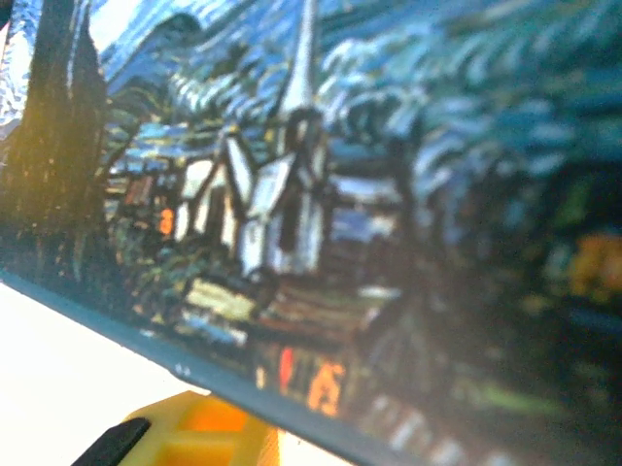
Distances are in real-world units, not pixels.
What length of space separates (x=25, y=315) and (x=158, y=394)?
0.17 meters

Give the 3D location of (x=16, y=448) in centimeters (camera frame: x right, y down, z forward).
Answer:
(-18.2, 12.9, 23.1)

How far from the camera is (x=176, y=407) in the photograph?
0.07 meters

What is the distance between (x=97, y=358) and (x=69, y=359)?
0.106 ft

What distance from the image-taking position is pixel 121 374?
0.17 meters

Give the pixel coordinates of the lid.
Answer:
(389, 194)

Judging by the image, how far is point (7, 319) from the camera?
0.28 metres

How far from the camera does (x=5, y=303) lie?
0.29 metres

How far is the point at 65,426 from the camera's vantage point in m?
0.20

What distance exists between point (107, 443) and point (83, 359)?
0.559ft

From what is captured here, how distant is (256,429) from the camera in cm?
6.2

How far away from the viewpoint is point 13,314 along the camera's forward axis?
0.893 ft

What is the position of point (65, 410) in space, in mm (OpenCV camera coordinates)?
(-133, 93, 202)

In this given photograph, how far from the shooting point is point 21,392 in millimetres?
241
